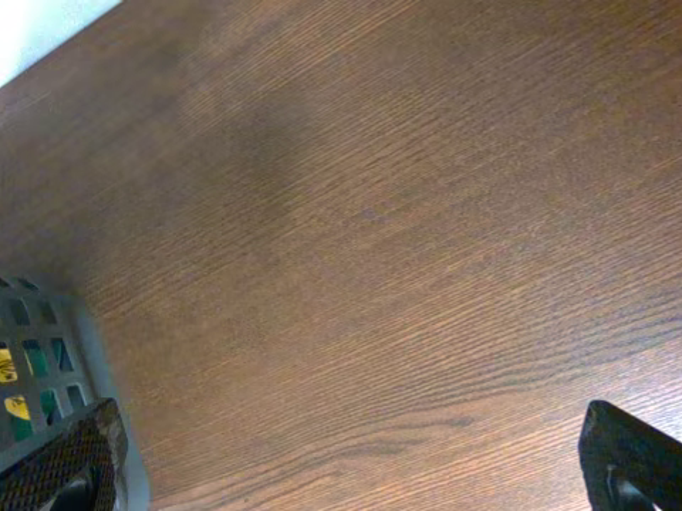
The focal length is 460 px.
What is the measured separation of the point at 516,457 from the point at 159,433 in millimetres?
260

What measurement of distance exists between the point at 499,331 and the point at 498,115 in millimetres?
145

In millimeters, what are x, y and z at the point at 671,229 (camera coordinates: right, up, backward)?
(202, 16, -274)

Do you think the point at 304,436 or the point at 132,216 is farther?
the point at 132,216

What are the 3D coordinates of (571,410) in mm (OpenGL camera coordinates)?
(144, -97, -281)

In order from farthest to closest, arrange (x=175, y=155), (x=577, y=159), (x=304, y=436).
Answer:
(x=175, y=155)
(x=304, y=436)
(x=577, y=159)

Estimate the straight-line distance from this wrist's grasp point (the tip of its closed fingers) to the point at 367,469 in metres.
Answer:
0.245

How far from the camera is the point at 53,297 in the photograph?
36.1 centimetres

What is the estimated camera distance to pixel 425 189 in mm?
317

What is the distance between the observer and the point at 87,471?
8.3cm

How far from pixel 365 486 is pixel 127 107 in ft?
1.157

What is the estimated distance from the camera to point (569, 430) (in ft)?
0.921

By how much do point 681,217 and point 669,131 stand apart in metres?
0.055

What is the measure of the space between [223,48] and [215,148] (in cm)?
8.2

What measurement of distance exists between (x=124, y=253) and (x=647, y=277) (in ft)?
1.243

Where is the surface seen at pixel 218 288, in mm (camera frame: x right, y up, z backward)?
(-93, -25, -354)

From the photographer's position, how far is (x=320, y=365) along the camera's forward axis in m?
0.327

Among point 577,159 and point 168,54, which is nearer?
point 577,159

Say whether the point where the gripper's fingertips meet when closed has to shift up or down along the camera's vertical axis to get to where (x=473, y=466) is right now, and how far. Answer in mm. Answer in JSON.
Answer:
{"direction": "down", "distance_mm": 102}

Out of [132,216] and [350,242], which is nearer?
[350,242]

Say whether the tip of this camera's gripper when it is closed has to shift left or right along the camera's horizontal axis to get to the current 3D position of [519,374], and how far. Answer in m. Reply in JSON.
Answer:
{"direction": "right", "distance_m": 0.112}

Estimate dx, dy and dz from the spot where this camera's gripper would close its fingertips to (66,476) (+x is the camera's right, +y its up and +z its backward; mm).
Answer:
(-48, -2, 18)

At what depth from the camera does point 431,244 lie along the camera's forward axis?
1.028ft

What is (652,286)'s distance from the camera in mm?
275

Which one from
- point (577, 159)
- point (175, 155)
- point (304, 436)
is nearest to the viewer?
point (577, 159)

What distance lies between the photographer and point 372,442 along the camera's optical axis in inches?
12.33

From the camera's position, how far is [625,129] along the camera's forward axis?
28.6cm
